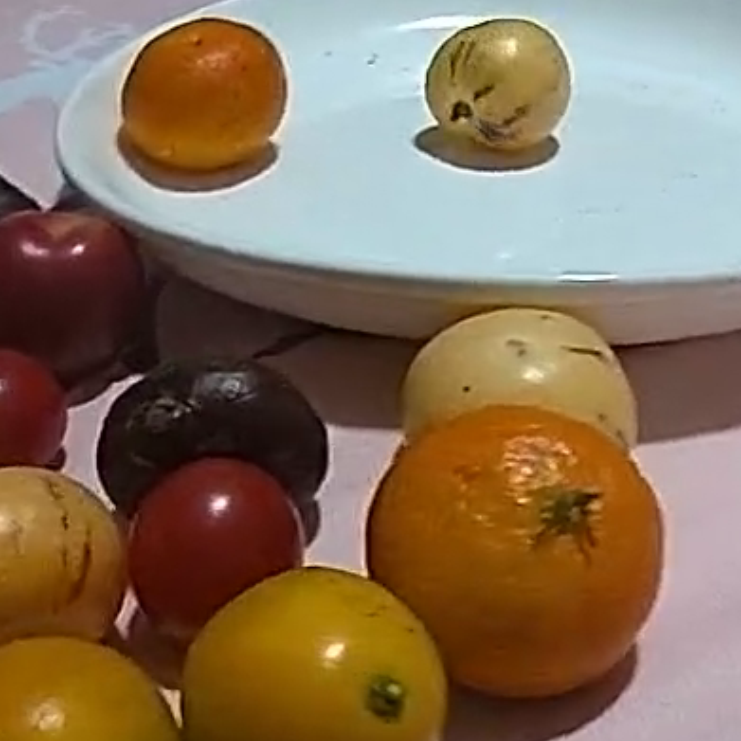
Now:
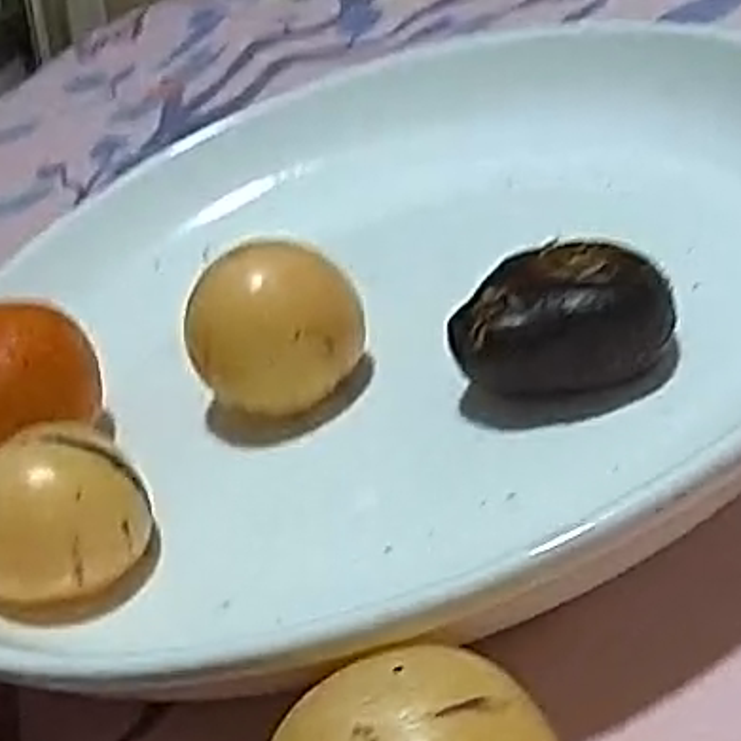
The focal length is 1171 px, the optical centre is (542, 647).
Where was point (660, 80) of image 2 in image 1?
out of view
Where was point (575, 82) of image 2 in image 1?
[717, 29]
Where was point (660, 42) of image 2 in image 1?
out of view
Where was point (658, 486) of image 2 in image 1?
out of view
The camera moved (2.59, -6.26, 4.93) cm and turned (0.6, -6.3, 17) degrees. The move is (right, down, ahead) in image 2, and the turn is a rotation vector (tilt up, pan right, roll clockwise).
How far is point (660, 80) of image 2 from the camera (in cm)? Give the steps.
Same point in image 1: out of view, so can't triangulate
Depth by eye ≈ 30.1 cm
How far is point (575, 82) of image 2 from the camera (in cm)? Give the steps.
Same point in image 1: (717, 29)
Lens distortion: too large to triangulate
Depth by eye ≈ 31.7 cm
